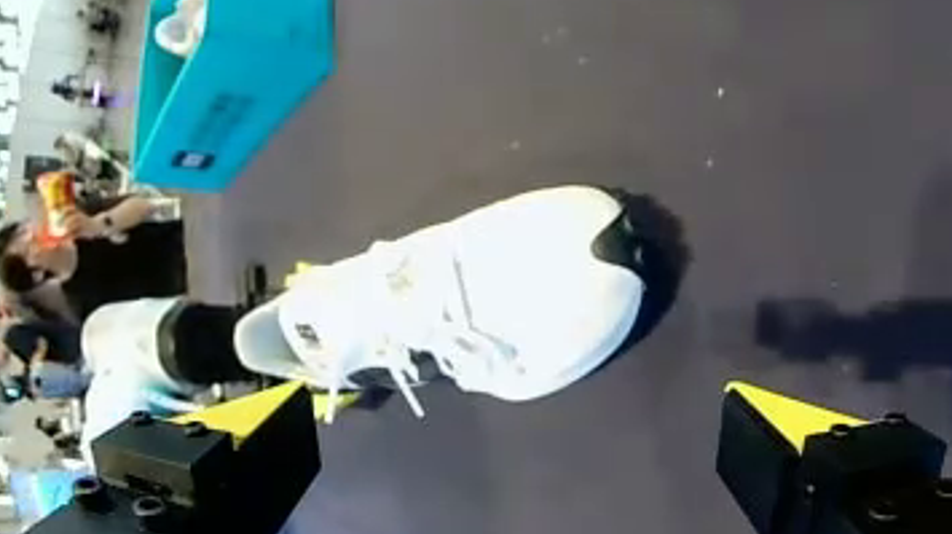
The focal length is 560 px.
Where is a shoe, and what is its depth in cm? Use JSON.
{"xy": [467, 293], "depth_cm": 26.5}
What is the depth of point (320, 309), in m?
0.296
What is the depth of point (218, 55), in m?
0.453
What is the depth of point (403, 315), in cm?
27.6
